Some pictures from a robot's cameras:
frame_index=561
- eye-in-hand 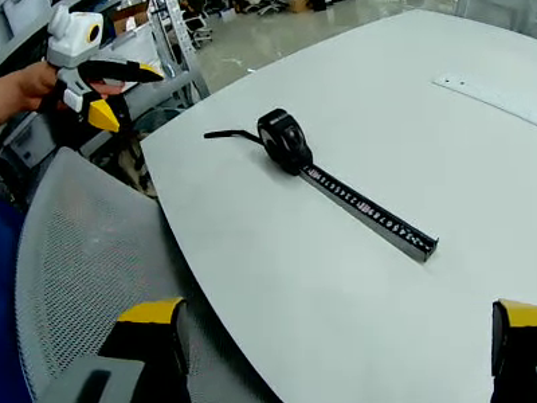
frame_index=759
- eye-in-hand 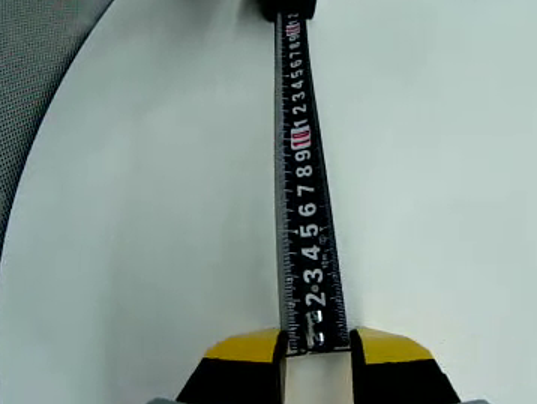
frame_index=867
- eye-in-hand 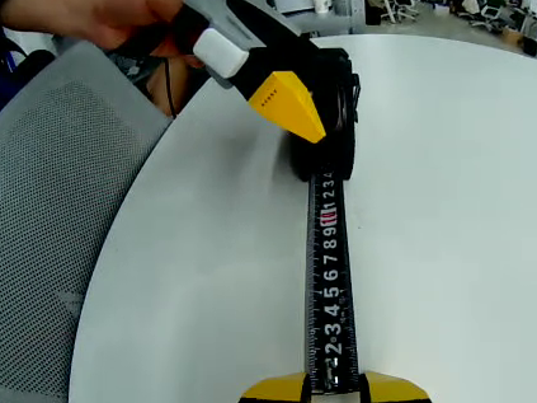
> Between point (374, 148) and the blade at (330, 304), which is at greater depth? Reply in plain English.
point (374, 148)
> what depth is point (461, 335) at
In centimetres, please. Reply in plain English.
Roughly 10.1cm from the viewpoint.
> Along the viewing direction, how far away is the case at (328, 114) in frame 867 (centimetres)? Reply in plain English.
Roughly 16.3cm from the viewpoint.
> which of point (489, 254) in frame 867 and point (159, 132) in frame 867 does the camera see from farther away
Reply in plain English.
Farther: point (159, 132) in frame 867
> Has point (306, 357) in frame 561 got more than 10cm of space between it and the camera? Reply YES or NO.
YES
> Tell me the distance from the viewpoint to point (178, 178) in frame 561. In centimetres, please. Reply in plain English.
52.2cm or so.
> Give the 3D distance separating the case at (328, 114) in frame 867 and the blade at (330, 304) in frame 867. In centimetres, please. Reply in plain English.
Best guess: 11.3cm.
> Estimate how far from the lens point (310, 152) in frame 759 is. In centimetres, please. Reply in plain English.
I'd estimate 15.1cm.
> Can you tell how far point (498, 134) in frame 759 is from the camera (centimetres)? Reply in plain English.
I'd estimate 15.5cm.
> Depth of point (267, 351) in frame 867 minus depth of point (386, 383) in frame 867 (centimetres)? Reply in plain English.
By about 5.3cm.
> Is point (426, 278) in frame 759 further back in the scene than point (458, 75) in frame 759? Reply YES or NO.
NO
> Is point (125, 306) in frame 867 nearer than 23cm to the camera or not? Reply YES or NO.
YES
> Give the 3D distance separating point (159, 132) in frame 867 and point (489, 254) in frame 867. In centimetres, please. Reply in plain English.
About 39.7cm apart.
